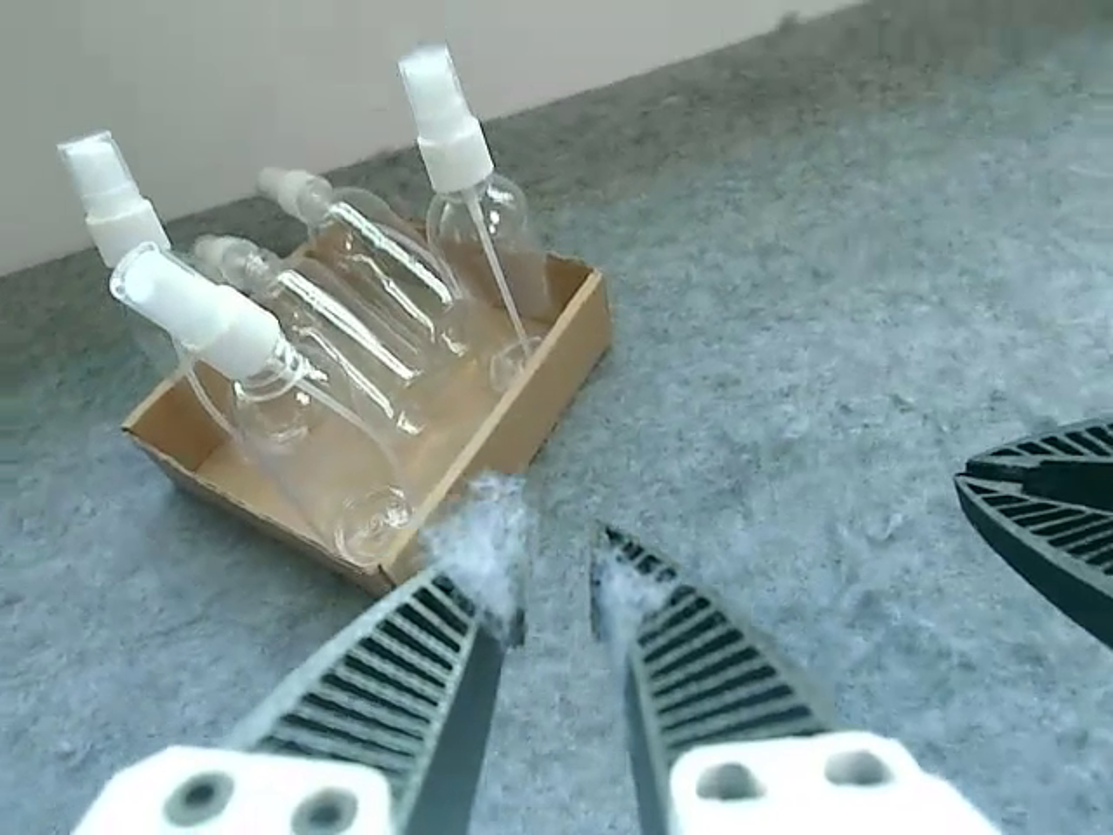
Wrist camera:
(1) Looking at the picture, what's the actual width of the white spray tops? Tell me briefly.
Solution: 1.9 centimetres, roughly.
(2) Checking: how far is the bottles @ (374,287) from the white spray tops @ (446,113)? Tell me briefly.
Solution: Roughly 11.0 centimetres.
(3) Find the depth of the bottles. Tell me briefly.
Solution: I'd estimate 35.5 centimetres.
